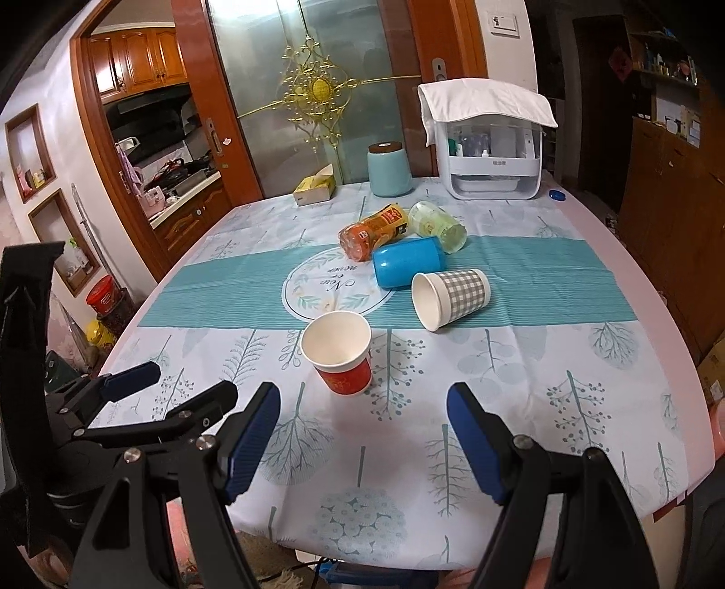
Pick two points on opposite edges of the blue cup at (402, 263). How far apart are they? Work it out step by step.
Real size ≈ 10.0 cm
Edges: (375, 272), (443, 252)
Size in the image = √((443 − 375)² + (272 − 252)²) = 71 px
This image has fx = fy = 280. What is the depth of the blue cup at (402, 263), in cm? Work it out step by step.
Depth = focal length × real size ÷ size in the image = 280 × 10.0 ÷ 71 = 39.4 cm
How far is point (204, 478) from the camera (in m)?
0.06
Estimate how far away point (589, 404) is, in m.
0.22
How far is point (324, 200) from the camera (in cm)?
72.9
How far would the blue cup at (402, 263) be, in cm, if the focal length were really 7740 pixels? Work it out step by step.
Depth = focal length × real size ÷ size in the image = 7740 × 10.0 ÷ 71 = 1090.1 cm
